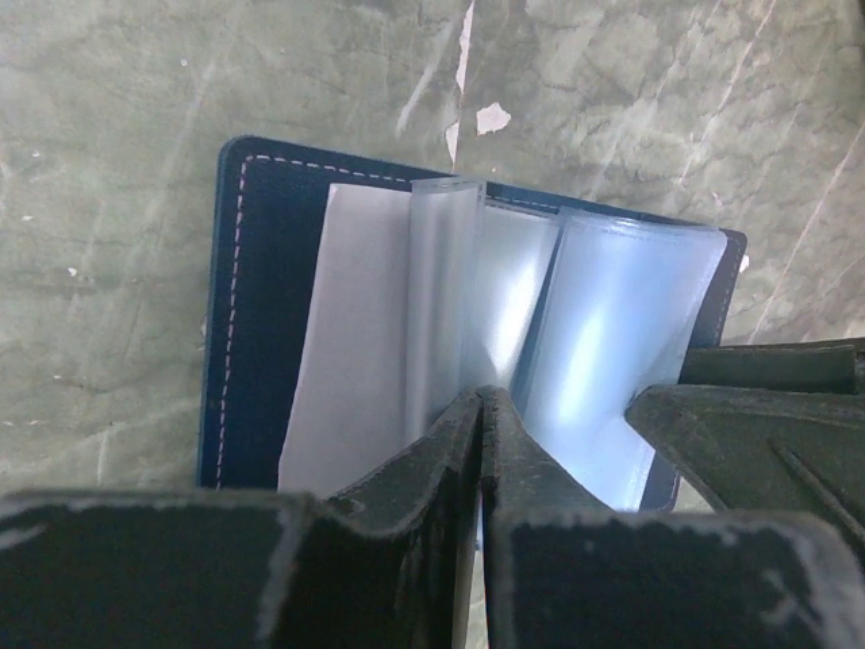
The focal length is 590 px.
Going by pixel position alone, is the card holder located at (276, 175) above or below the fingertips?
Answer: The card holder located at (276, 175) appears above the fingertips in the image.
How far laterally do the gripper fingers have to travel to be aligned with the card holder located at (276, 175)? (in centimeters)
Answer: Just about 3.6 centimeters left.
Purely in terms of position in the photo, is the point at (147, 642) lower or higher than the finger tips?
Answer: The point at (147, 642) is lower in the photo.
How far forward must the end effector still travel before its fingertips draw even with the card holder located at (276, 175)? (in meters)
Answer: Looks like 0.008 meters.
